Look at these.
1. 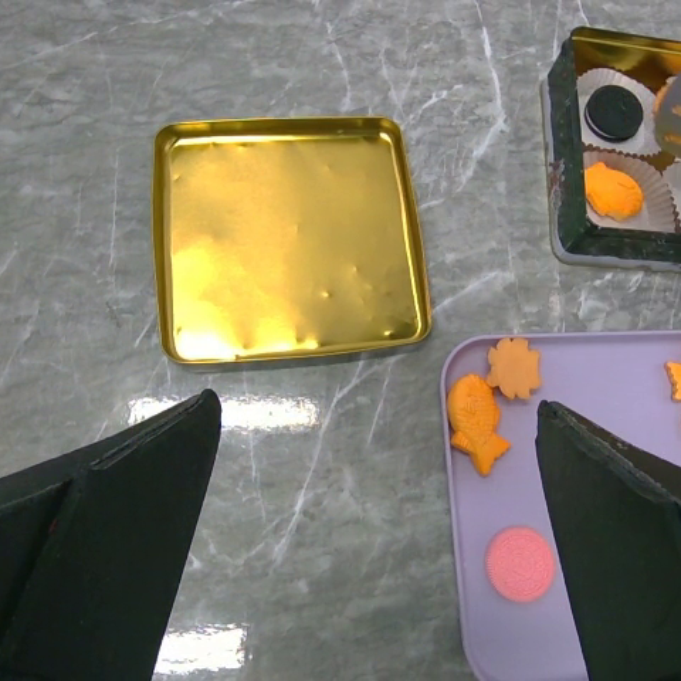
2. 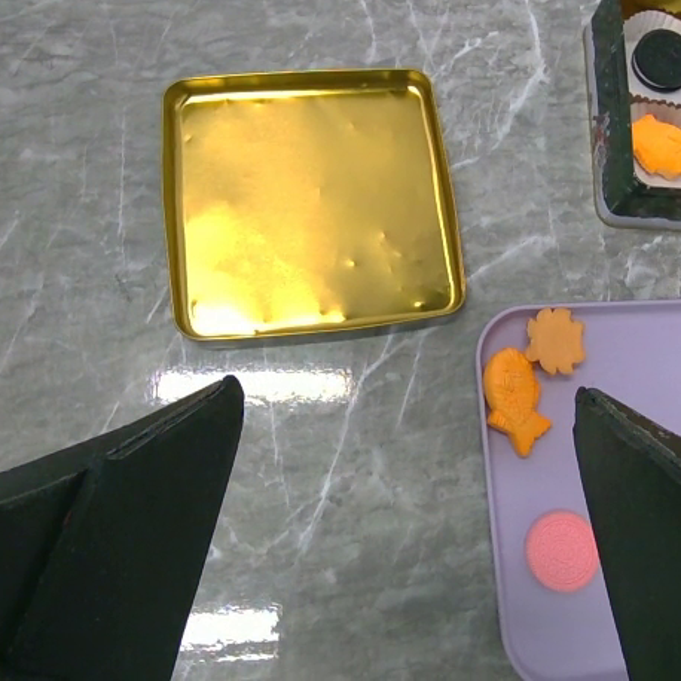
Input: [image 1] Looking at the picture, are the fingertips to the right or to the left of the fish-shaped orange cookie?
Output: Left.
